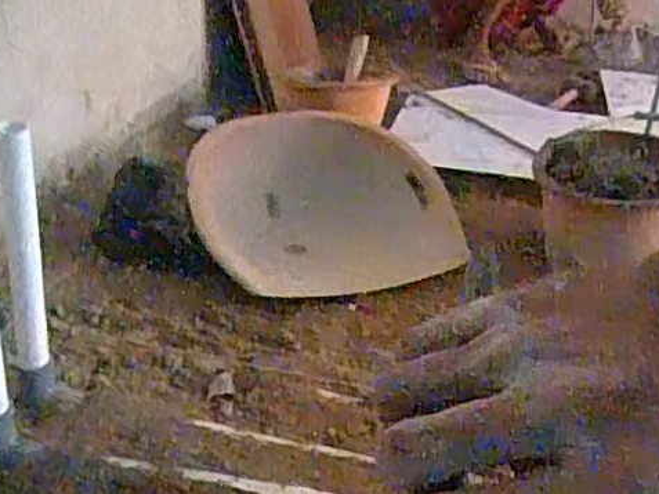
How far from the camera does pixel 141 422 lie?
881 millimetres

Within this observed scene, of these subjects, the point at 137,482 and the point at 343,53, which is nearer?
the point at 137,482

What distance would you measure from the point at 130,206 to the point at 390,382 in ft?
1.84

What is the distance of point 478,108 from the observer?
6.180ft

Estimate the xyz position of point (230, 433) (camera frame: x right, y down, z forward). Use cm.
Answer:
(-11.0, 20.7, 89.4)

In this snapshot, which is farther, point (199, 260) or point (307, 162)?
point (307, 162)

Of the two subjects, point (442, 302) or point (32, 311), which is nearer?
point (32, 311)

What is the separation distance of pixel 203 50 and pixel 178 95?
0.11 metres

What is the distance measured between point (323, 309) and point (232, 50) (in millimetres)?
694

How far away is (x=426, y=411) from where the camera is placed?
100.4cm

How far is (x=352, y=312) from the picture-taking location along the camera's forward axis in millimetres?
1161

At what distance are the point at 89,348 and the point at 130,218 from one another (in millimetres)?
348

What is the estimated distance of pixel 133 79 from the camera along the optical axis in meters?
1.58

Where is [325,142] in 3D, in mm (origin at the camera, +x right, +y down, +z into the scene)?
(-7, -181, 1408)

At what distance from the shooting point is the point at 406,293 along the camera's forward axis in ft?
3.95

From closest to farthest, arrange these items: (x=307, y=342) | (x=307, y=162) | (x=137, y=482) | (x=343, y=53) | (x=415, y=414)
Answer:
(x=137, y=482) < (x=415, y=414) < (x=307, y=342) < (x=343, y=53) < (x=307, y=162)

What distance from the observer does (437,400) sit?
1.02 m

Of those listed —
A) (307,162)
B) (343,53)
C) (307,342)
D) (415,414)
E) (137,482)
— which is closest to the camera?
(137,482)

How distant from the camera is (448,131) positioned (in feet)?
6.24

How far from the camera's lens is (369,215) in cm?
151.1

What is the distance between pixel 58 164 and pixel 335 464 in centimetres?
70.4

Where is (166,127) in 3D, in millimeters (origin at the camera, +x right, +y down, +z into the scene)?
(-350, -256, 1733)

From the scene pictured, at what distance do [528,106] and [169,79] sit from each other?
2.708 ft
